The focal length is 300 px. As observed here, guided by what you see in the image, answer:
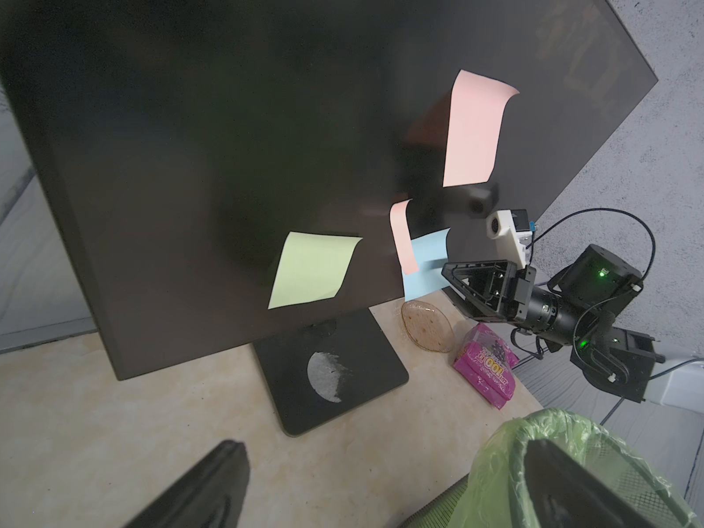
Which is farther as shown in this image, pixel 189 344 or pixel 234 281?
pixel 189 344

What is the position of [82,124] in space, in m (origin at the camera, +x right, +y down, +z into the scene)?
(-0.112, -0.055, 0.135)

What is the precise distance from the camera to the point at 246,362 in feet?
1.489

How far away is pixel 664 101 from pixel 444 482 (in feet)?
2.414

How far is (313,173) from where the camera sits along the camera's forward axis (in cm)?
20.8

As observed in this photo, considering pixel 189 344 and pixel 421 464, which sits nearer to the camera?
pixel 189 344

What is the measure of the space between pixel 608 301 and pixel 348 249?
30.5 centimetres

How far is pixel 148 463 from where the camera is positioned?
33.7 centimetres

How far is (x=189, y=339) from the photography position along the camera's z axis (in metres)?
0.264

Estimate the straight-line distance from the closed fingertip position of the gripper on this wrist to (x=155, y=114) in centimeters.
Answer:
16.0

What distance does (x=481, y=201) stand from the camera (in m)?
0.356

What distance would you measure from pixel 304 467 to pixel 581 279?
413 millimetres

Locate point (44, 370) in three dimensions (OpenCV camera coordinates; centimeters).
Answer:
(-35.1, 11.4, 36.2)

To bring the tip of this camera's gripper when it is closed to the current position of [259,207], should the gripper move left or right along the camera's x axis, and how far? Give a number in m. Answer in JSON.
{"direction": "left", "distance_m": 0.068}

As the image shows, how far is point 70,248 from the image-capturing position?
16.6 centimetres

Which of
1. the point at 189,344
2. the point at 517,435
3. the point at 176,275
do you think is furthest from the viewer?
the point at 189,344

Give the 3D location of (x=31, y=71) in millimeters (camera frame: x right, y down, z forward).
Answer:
(-115, -65, 118)

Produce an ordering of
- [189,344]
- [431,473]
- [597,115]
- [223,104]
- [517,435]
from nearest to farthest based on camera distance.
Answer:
[223,104], [517,435], [189,344], [597,115], [431,473]

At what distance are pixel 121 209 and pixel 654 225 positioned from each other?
31.33 inches

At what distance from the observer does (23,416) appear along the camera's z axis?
0.328 metres

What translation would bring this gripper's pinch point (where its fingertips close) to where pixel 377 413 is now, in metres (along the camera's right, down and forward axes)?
(0.037, 0.181, 0.390)

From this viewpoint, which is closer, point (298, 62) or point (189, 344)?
point (298, 62)

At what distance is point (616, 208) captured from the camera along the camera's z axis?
0.568m

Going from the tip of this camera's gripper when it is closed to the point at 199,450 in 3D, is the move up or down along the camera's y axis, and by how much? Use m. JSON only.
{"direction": "down", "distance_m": 0.156}

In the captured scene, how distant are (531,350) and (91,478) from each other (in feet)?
2.745

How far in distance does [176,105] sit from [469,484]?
1.031 feet

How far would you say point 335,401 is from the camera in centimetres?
45.8
